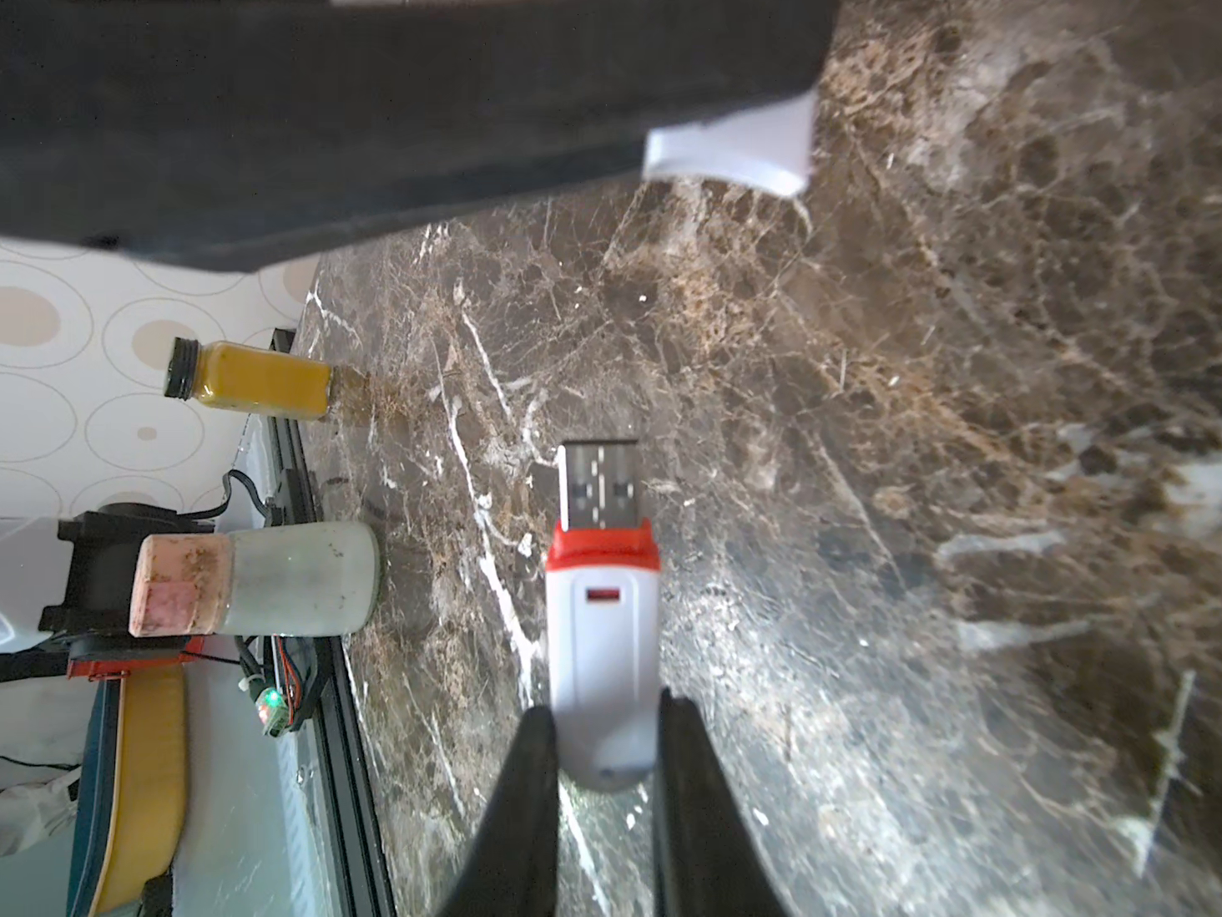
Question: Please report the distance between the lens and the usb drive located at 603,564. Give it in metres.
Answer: About 0.085 metres.

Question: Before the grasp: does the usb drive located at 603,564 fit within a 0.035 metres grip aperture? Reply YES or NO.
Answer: YES.

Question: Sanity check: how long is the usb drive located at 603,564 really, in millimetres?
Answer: About 54 millimetres.

